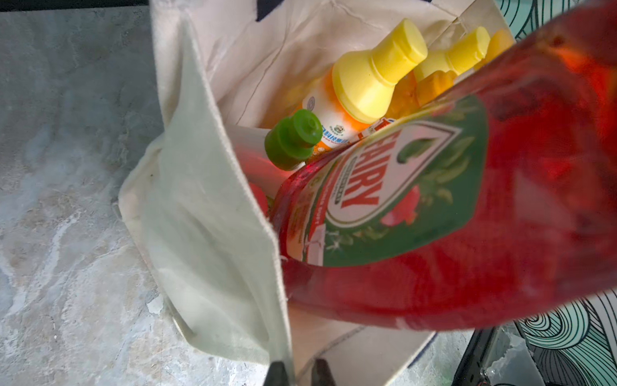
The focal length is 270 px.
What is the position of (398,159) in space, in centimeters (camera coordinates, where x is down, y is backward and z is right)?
(-1.1, -9.8, 3.1)

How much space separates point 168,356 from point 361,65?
309 mm

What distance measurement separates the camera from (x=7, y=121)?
24.0 centimetres

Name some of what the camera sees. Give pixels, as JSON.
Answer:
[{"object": "tilted red bottle", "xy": [498, 220]}]

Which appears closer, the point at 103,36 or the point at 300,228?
the point at 300,228

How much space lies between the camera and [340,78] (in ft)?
0.732

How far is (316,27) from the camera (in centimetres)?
24.9

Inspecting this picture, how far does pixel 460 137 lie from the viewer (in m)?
0.084

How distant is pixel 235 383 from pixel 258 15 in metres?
0.322

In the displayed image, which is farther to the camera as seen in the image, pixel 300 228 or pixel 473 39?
pixel 473 39

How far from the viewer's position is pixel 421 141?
0.310 feet

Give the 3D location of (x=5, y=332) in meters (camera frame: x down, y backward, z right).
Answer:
(0.106, -0.198, -0.248)

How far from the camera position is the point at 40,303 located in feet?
0.705

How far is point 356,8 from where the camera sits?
0.246m

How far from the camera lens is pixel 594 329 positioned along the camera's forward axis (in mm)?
570

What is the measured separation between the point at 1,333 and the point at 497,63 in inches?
14.10

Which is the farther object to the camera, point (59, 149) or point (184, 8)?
point (59, 149)
